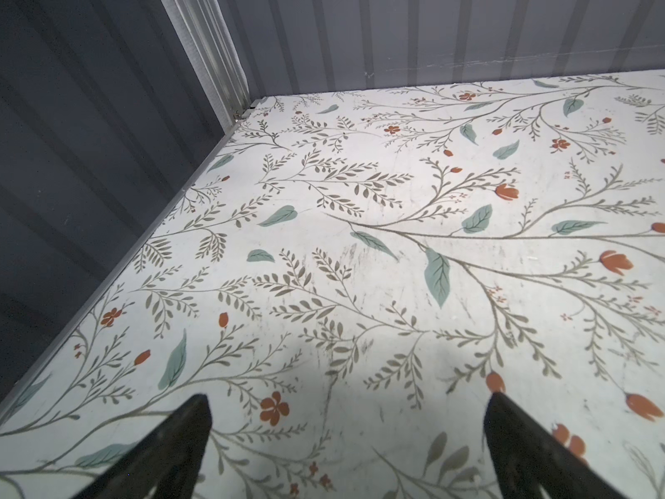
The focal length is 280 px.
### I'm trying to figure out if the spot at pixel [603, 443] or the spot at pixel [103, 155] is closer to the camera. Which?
The spot at pixel [603, 443]

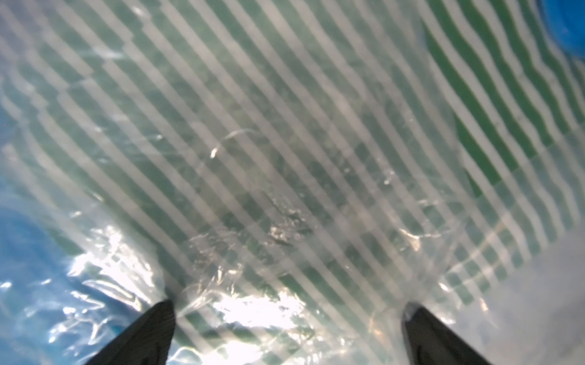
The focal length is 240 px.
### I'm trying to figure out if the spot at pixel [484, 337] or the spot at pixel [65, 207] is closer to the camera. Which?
The spot at pixel [65, 207]

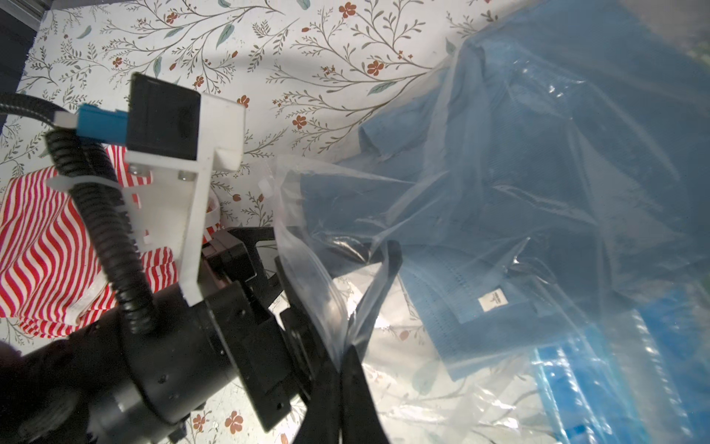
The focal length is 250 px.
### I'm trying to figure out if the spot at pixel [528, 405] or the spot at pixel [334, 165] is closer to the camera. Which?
The spot at pixel [528, 405]

